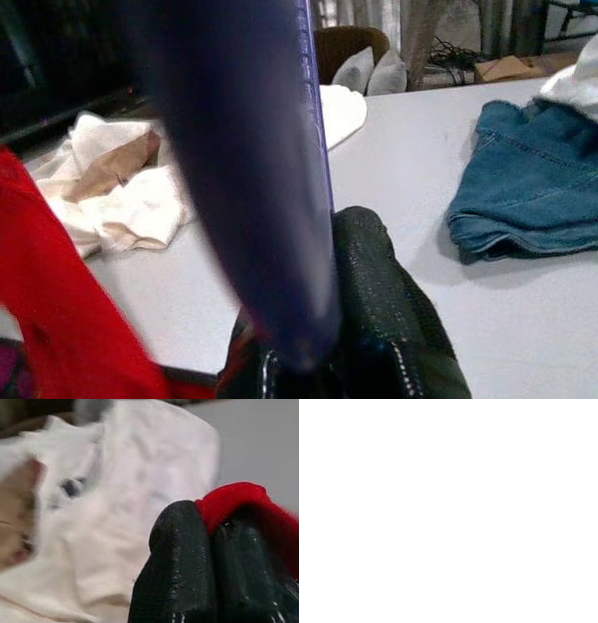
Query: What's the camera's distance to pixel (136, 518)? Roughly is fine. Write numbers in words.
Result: three hundred twenty-nine millimetres
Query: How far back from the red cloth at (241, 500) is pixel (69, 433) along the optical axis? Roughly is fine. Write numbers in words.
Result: five hundred ninety-eight millimetres
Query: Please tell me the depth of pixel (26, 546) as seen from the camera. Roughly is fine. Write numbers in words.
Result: three hundred twenty-one millimetres
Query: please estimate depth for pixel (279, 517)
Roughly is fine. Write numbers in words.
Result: seventy-nine millimetres
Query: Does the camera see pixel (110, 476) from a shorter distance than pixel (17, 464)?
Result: no
